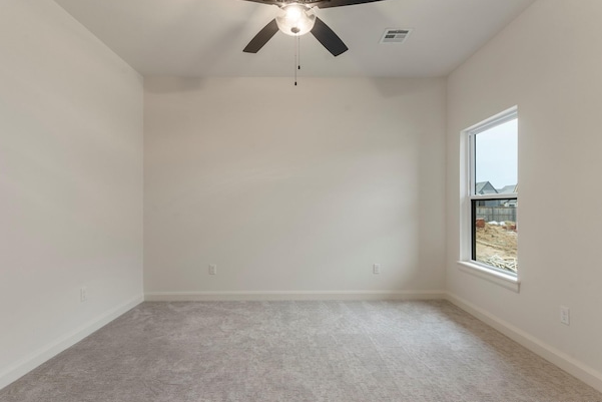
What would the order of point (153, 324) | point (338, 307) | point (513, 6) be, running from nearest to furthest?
point (513, 6) < point (153, 324) < point (338, 307)

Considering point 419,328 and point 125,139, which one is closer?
point 419,328

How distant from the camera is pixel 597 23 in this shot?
1.84 metres

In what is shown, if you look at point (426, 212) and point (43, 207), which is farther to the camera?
point (426, 212)

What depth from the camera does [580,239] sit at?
1930 mm

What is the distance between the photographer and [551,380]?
1879mm

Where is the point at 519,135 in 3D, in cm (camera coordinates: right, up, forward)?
(191, 57, 246)

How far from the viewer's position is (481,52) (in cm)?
297

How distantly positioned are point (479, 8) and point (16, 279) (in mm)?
4135

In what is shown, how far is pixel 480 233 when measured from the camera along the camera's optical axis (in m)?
3.17

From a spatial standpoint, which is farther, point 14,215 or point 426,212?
point 426,212

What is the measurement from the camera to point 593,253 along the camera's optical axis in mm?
1844

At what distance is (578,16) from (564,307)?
2.05 m

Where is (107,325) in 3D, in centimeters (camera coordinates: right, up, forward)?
(-197, -126, 276)

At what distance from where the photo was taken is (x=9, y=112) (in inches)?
73.9

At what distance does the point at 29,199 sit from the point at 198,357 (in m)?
1.74

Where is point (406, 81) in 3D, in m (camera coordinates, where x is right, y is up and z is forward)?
(1.38, 1.56, 3.67)

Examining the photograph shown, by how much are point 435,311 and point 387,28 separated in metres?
3.00

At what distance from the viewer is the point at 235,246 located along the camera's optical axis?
357 cm

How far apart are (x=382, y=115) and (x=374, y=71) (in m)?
0.55

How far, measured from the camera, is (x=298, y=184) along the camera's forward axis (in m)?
3.62

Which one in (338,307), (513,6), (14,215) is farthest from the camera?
(338,307)

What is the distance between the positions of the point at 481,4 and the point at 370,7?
91 cm
